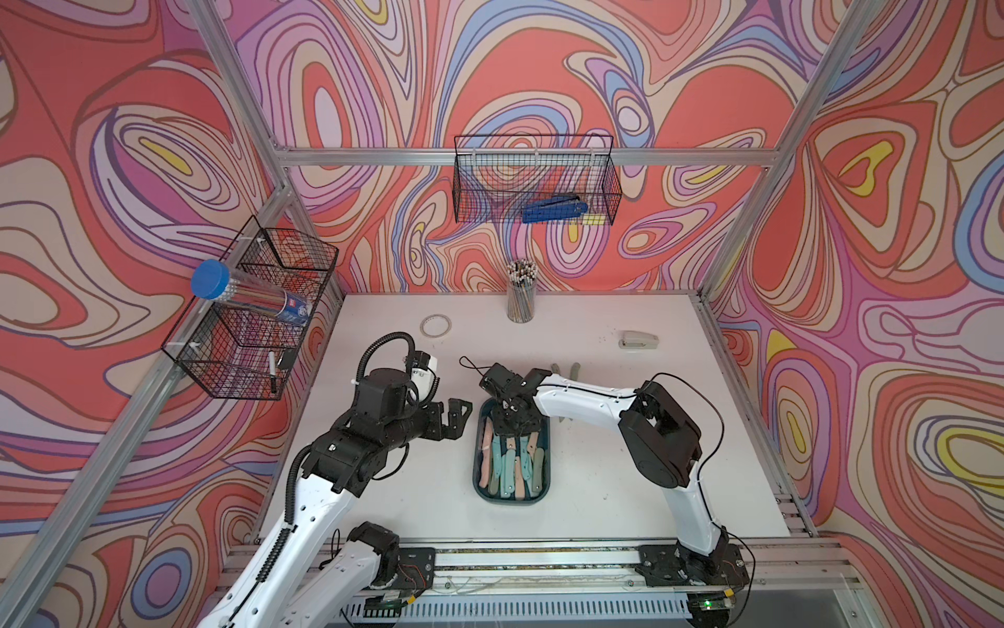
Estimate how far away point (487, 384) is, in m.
0.771
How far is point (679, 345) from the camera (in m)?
1.097
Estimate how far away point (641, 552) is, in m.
0.763
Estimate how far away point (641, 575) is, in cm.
72.0
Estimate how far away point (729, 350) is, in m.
1.149
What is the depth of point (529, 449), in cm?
88.2
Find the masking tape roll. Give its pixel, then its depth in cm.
(450, 325), 114.7 cm
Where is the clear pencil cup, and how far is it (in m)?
(522, 275), 1.023 m
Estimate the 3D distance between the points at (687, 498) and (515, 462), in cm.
39.5
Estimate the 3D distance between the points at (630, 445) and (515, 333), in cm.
64.4
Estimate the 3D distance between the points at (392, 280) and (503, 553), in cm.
83.8
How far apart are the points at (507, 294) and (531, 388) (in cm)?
47.4
